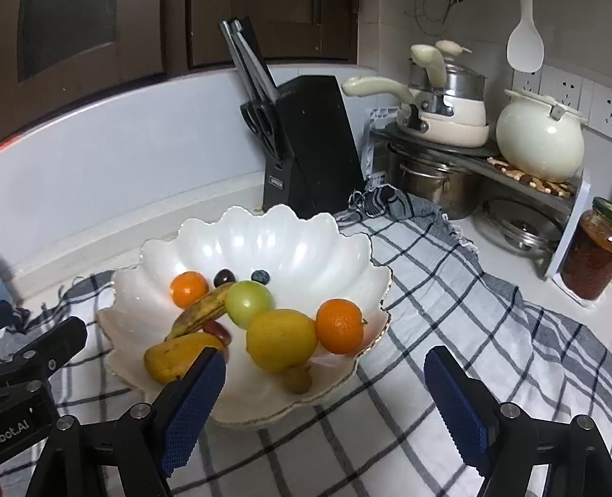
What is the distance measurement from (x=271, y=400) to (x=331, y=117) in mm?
371

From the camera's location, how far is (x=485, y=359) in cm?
25.0

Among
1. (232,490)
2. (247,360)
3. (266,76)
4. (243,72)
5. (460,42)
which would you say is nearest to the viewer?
(232,490)

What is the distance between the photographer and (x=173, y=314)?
0.309 meters

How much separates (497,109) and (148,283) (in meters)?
0.670

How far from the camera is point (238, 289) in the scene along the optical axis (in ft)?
0.915

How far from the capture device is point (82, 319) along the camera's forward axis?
1.016 ft

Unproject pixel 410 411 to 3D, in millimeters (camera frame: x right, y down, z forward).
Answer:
(89, 141, 217)

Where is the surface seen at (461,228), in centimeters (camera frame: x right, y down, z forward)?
(27.5, -3.9, 47.2)

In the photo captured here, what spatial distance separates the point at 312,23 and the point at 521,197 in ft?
1.789

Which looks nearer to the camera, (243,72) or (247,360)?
(247,360)

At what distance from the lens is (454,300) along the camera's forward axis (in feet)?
1.054

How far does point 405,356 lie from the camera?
26.7cm

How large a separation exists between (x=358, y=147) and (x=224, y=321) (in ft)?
1.322

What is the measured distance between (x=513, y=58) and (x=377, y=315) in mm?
471

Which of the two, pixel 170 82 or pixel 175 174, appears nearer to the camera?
pixel 170 82

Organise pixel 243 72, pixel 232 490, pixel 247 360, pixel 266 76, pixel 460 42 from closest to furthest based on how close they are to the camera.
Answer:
pixel 232 490, pixel 247 360, pixel 266 76, pixel 243 72, pixel 460 42

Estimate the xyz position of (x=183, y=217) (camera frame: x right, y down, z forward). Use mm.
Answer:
(-207, -54, 467)

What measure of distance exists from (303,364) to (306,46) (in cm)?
57.2

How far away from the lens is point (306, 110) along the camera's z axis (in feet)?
1.232

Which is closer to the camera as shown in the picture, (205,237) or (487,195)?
(205,237)

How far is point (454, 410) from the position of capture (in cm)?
7.5

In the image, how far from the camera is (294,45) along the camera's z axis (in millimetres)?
486
